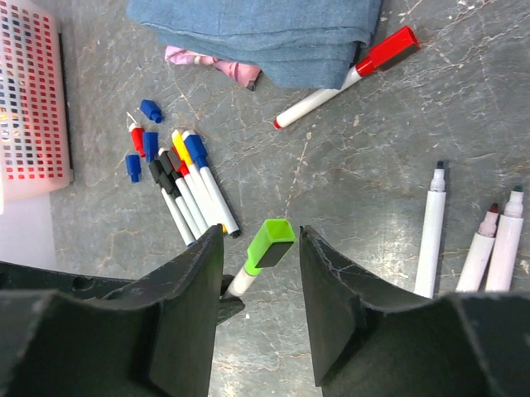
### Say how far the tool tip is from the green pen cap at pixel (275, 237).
15 mm

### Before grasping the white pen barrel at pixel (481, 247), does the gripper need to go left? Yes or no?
No

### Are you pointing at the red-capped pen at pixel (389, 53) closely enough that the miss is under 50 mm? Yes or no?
No

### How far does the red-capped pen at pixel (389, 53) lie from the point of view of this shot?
177 mm

